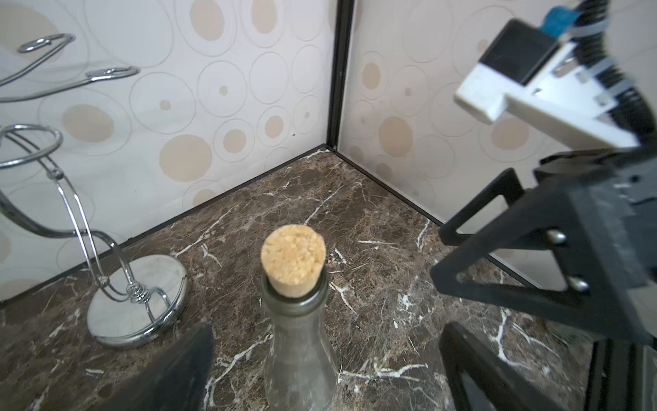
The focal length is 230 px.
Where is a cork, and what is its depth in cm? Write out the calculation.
Pixel: (293, 263)
Endpoints: (261, 248), (321, 270)
Size in the image = sqrt((321 - 261)^2 + (270 - 248)^2) = 64 px
Physical size: about 2.2 cm
Distance = focal length * physical size / size in the image = 230 * 2.2 / 64 = 7.9 cm
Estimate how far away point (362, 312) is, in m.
0.403
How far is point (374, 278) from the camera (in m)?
0.447
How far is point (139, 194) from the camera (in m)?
0.468
